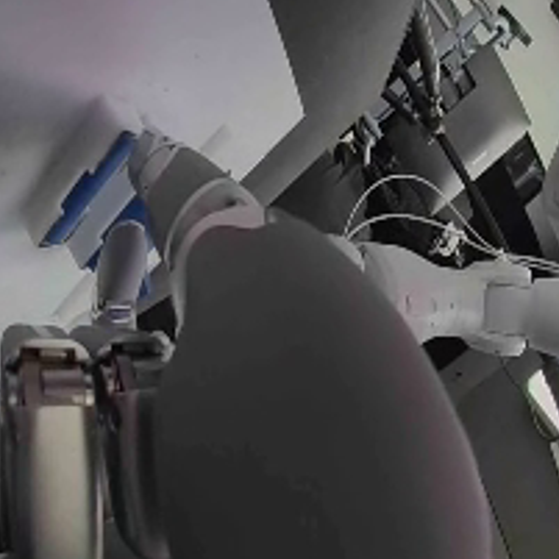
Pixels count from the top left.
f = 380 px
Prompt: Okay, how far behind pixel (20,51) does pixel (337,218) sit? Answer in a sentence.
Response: The camera's distance to pixel (337,218) is greater than its distance to pixel (20,51) by 1480 mm.

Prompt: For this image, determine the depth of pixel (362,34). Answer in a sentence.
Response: Pixel (362,34) appears at a camera distance of 305 mm.

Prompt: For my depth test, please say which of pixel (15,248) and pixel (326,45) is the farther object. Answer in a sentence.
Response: Depth comparison of pixel (15,248) and pixel (326,45): the farther is pixel (326,45).

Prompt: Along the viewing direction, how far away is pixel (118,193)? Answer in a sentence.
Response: Pixel (118,193) sits 145 mm from the camera.

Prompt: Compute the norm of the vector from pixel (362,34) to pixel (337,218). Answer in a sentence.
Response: A string stretched from pixel (362,34) to pixel (337,218) would measure 1257 mm.

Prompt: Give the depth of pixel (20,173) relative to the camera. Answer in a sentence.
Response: The depth of pixel (20,173) is 104 mm.

